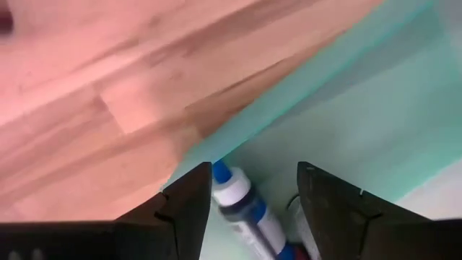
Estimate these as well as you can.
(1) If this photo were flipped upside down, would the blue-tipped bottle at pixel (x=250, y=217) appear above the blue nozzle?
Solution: yes
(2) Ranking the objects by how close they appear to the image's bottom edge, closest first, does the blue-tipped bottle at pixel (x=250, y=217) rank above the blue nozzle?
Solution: yes
